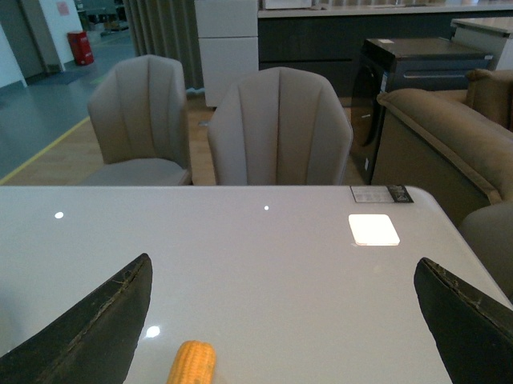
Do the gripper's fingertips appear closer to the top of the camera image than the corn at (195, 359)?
yes

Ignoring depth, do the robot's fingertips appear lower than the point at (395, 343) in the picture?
no

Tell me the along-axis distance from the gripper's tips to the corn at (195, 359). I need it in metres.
0.149 m

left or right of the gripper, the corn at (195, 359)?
left

